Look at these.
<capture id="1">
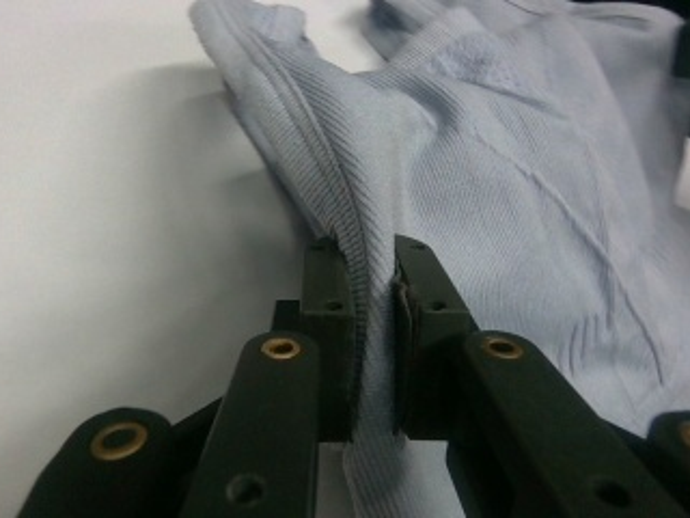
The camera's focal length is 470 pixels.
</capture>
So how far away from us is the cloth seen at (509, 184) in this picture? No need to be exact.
0.20 metres

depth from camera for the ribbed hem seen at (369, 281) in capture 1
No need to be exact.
0.10 metres

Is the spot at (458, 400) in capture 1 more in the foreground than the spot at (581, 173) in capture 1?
yes

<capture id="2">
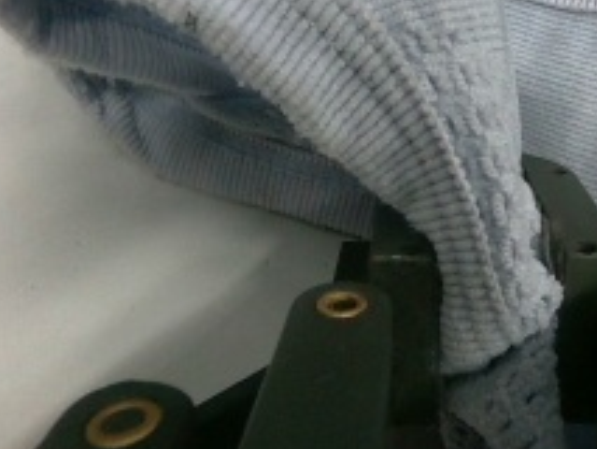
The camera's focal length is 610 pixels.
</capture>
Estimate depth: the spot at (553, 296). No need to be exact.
0.08 metres

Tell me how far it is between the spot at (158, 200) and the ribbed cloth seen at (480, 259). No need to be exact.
0.06 metres

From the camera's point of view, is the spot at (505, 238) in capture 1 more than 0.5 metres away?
no

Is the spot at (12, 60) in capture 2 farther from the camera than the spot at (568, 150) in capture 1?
no

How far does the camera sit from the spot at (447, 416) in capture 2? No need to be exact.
0.09 metres

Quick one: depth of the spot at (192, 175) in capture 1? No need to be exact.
0.19 metres

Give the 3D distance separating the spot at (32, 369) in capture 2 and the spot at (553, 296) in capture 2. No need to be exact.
0.08 metres

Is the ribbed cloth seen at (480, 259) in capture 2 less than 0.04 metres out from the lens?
no

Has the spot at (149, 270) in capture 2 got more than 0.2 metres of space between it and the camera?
no

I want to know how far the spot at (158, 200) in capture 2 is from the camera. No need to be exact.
0.11 metres

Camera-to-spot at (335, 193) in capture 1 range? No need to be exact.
0.12 metres

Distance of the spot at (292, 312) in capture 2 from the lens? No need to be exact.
0.07 metres

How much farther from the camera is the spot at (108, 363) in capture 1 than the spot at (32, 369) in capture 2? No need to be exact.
0.04 metres

